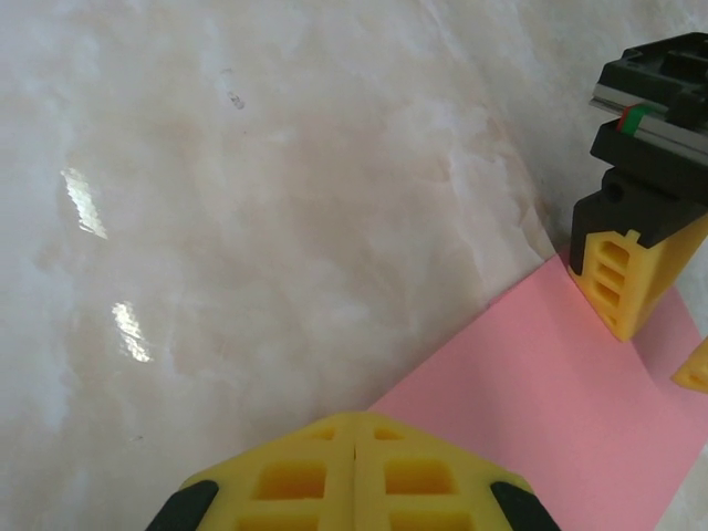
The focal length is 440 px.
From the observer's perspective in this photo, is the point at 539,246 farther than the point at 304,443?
Yes

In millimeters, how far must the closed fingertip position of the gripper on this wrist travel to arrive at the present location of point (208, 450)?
35

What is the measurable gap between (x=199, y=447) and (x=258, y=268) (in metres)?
0.05

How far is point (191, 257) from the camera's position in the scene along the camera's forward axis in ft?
0.36

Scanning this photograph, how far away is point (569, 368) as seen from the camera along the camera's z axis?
15.5 cm

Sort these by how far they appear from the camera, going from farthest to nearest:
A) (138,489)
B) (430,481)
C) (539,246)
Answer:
(539,246), (138,489), (430,481)

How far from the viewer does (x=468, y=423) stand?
13.1 centimetres

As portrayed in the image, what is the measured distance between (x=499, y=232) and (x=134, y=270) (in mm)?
121

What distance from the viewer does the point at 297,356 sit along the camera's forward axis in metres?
0.12

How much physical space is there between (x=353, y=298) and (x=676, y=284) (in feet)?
0.55

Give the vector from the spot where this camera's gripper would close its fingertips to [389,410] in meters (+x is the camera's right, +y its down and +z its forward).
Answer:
(0.009, 0.004, 0.028)

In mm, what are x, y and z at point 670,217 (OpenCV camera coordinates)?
(84, -14, 114)

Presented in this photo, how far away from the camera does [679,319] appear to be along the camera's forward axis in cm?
19.5

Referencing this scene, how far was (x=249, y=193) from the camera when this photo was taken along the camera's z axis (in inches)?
4.77

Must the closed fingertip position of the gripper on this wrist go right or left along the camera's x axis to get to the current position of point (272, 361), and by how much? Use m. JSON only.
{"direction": "left", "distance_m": 0.022}

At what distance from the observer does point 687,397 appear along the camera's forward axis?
0.594 feet

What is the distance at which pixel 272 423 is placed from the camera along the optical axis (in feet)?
0.35

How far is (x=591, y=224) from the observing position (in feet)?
0.45

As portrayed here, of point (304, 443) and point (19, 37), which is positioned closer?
point (304, 443)

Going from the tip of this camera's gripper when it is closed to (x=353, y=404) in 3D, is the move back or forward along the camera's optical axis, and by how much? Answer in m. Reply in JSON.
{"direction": "forward", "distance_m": 0.025}

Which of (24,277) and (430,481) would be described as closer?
(430,481)

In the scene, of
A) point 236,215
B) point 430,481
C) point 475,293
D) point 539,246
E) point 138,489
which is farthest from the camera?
point 539,246

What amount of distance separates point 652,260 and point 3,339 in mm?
167

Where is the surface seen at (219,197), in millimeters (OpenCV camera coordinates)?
(-36, -20, 117)

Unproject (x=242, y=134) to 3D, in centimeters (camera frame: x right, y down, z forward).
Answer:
(-3.2, -3.9, 12.5)

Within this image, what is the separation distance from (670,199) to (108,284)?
0.463 ft

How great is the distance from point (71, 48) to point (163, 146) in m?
0.03
